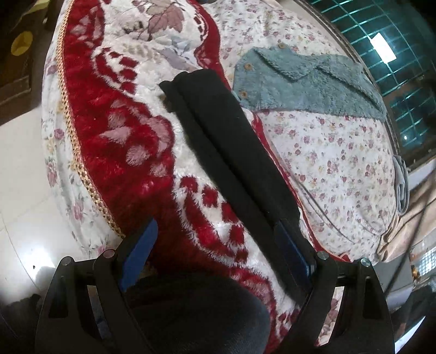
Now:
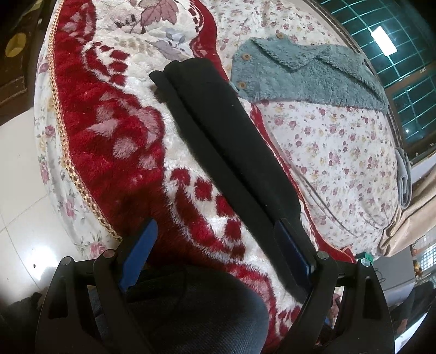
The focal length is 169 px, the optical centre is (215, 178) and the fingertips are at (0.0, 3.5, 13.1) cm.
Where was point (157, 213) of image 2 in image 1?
[167, 218]
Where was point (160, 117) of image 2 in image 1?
[170, 127]
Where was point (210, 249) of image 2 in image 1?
[216, 253]
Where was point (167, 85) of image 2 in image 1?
[176, 96]
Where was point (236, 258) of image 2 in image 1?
[239, 261]
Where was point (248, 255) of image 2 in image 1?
[251, 259]
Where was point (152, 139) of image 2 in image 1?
[163, 148]
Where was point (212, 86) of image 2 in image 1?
[218, 97]
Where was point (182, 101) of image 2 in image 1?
[192, 112]
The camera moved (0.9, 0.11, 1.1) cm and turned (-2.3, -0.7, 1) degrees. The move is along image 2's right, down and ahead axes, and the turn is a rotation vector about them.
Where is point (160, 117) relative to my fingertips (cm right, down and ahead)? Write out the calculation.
In image 1: (170, 127)
Lens distortion: too large to triangulate
Estimated depth ≈ 15.6 cm
Right of the camera ≈ -5.6 cm
Down from the camera ≈ -6.2 cm
Offset = (right, down, depth) − fingertips = (-5.6, -6.2, 15.6) − (0.0, 3.5, 13.1) = (-5.6, -9.7, 2.5) cm
Between the fingers? no
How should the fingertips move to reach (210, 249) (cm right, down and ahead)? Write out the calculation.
In image 1: (216, 253)
Lens distortion: small
With the camera's turn undone = (216, 253) rotated by (2.3, 0.7, -1) degrees = (219, 245)
Shift in x = 219 − 210 = 9 px, too small to triangulate
Estimated depth ≈ 16.2 cm
Right of the camera ≈ -0.6 cm
Down from the camera ≈ 7.3 cm
Offset = (right, down, depth) − fingertips = (-0.6, 7.3, 16.2) − (0.0, 3.5, 13.1) = (-0.6, 3.8, 3.1) cm
Between the fingers? no
